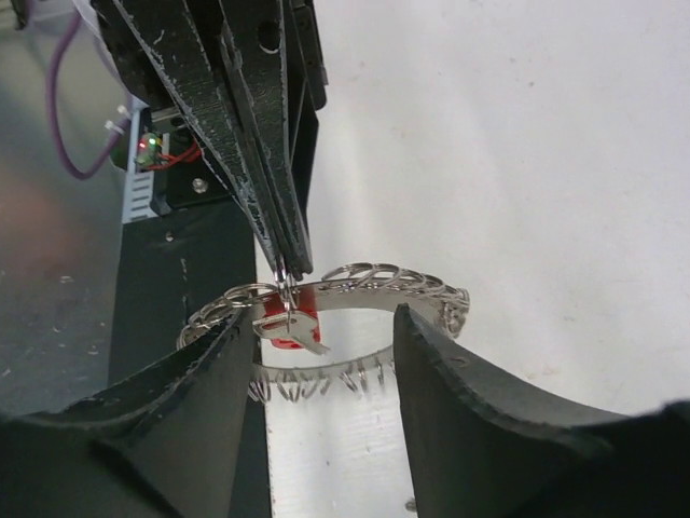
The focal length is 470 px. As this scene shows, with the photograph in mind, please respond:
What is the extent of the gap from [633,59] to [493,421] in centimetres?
49.3

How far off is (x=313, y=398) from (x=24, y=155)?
1.383 feet

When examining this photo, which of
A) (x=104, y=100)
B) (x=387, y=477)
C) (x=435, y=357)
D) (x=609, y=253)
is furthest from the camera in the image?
(x=104, y=100)

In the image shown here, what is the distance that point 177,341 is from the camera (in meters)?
0.372

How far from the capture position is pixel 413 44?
485 mm

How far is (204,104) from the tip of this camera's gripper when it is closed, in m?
0.081

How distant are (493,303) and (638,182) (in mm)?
160

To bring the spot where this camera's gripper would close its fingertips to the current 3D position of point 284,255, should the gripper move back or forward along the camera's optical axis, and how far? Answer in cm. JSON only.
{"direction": "forward", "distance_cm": 2.5}

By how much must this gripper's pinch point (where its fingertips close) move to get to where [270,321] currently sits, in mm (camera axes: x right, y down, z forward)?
(-23, 6, 36)

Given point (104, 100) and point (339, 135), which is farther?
point (104, 100)

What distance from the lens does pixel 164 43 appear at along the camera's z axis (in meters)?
0.144

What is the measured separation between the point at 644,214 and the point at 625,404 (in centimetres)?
15.0

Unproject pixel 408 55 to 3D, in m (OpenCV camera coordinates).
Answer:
(0.064, -0.208, 0.479)

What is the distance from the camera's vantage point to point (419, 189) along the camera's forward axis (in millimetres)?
405

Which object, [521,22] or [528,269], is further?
[521,22]

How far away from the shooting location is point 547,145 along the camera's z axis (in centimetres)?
40.9

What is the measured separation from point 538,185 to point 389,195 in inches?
4.84

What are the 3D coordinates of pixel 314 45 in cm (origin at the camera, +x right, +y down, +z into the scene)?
(-1.3, -8.8, 19.1)

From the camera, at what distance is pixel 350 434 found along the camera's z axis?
0.324m

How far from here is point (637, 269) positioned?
0.351 metres

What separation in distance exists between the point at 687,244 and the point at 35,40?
2.455 ft

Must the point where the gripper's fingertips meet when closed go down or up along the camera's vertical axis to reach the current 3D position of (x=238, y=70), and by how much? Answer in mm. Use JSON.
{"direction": "up", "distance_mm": 81}

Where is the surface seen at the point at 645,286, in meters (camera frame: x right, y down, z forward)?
(0.218, 0.020, 0.345)

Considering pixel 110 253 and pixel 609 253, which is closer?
pixel 609 253

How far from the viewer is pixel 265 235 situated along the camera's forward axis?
0.169 m

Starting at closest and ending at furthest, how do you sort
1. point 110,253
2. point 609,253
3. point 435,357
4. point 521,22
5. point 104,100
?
point 435,357 → point 609,253 → point 110,253 → point 521,22 → point 104,100

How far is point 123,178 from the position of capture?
459mm
